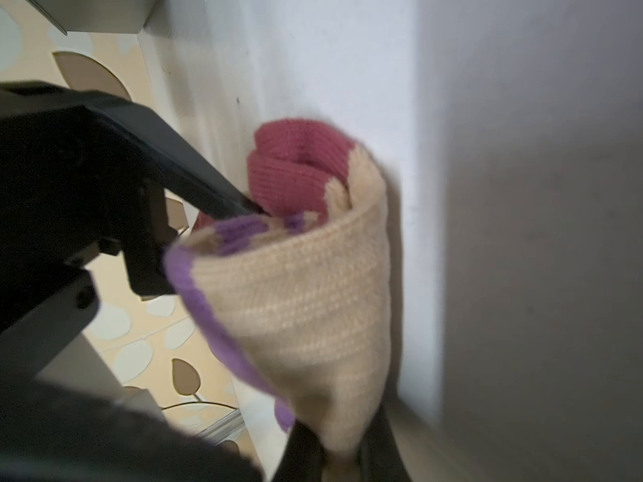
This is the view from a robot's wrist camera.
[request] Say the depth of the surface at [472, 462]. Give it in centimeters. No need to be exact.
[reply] Roughly 6 cm from the viewpoint.
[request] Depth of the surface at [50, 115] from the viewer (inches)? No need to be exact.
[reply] That's 3 in.
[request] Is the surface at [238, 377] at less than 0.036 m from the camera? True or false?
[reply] false
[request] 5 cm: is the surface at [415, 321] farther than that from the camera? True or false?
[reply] true
